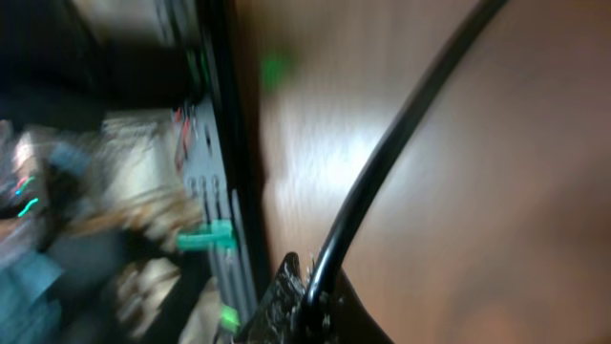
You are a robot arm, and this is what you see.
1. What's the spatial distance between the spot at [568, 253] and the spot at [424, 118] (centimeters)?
7.8 cm
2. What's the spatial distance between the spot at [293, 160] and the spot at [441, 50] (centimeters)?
11.2 cm
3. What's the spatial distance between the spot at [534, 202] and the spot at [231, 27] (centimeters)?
21.8 cm
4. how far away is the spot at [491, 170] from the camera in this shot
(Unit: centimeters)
13.2 cm
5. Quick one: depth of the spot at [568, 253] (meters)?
0.119 m
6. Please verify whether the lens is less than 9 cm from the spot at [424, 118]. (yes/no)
no
